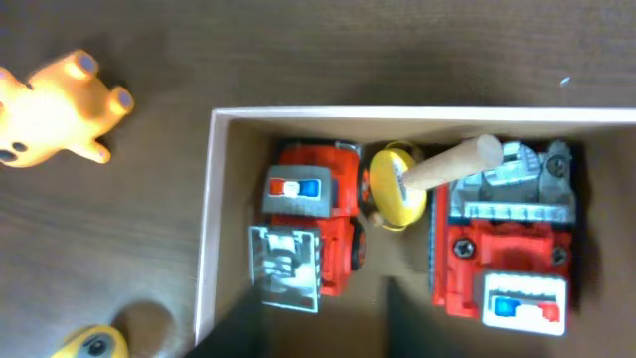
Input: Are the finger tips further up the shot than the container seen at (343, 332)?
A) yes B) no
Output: A
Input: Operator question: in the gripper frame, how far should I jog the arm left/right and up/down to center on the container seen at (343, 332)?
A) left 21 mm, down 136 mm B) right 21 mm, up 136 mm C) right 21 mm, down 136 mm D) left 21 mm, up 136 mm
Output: C
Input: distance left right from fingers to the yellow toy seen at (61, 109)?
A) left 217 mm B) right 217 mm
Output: A
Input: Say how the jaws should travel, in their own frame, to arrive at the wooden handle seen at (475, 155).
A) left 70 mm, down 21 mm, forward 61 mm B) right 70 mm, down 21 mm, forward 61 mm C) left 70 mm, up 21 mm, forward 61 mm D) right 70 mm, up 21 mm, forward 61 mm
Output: D
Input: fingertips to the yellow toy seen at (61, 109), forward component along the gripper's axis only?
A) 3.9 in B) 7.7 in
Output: B
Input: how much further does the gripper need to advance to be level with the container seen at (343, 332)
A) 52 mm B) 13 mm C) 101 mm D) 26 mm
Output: C
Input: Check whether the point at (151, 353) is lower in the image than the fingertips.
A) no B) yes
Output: B
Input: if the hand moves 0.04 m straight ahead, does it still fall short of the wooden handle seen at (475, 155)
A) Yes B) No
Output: A
